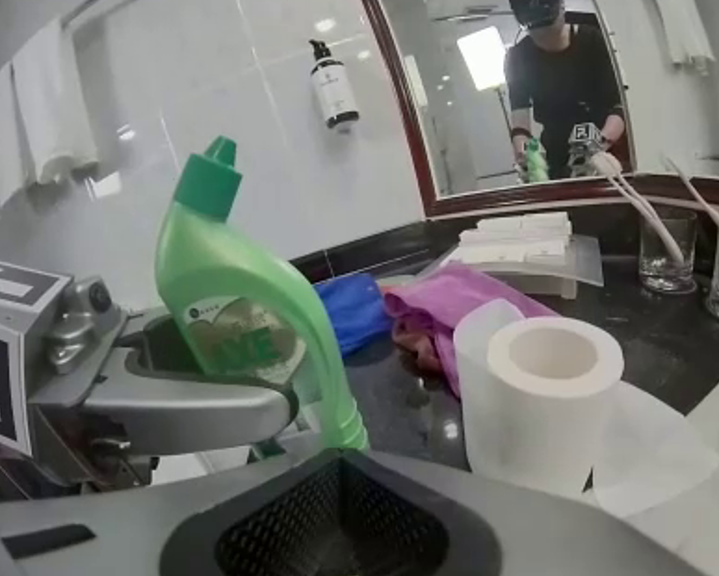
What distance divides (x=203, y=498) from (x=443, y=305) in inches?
10.70

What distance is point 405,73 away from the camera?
481 mm

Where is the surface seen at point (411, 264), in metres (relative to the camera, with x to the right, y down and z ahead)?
(0.113, -0.051, 0.609)

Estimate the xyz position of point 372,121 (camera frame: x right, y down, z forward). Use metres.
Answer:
(0.029, -0.335, 0.525)

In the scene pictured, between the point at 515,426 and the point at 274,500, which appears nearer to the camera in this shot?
the point at 274,500

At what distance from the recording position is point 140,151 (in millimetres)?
476

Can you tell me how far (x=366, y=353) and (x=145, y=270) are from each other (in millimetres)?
556

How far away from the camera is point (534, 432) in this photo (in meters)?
0.107

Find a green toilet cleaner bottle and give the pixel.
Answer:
(236, 296)

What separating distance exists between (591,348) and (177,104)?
72.4 centimetres

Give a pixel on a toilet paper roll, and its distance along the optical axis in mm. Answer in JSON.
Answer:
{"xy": [550, 392], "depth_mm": 99}

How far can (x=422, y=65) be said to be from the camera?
0.475m

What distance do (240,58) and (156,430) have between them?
659mm

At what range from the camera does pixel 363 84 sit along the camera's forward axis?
0.500 metres

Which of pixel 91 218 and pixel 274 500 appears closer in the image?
pixel 274 500

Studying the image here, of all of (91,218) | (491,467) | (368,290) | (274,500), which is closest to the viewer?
(274,500)

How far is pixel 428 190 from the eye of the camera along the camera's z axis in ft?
1.848

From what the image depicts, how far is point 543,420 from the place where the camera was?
0.335 feet

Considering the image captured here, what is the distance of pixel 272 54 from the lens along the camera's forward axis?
1.513 ft
